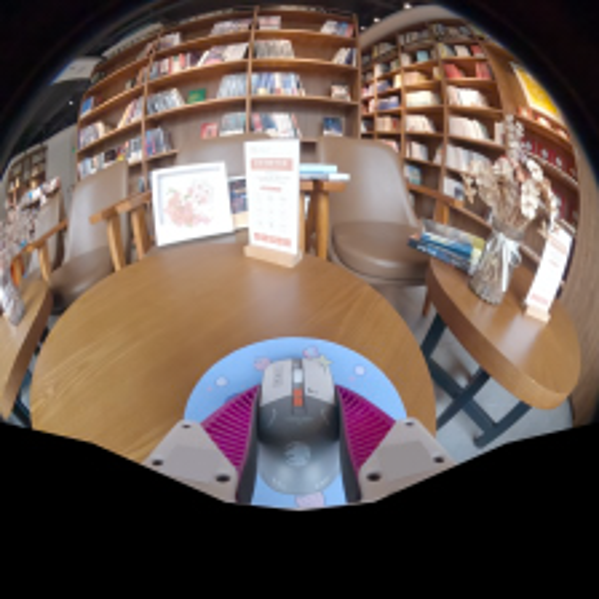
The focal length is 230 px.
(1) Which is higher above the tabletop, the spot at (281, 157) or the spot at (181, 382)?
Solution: spot at (281, 157)
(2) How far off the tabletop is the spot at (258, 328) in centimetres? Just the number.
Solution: 0.0
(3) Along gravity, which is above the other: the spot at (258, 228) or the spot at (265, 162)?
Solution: spot at (265, 162)
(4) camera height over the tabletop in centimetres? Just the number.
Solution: 19.6
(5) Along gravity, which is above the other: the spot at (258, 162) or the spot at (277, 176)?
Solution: spot at (258, 162)
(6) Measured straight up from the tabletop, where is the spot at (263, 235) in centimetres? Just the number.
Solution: 4.4
